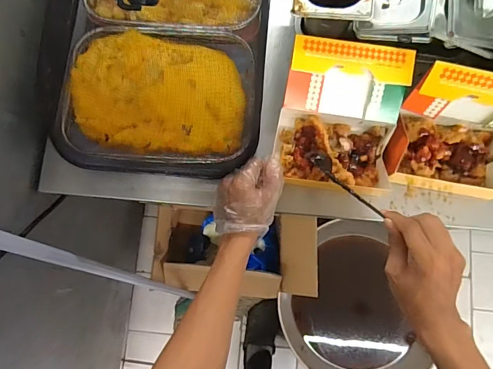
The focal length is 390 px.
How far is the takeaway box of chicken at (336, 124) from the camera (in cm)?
59.4
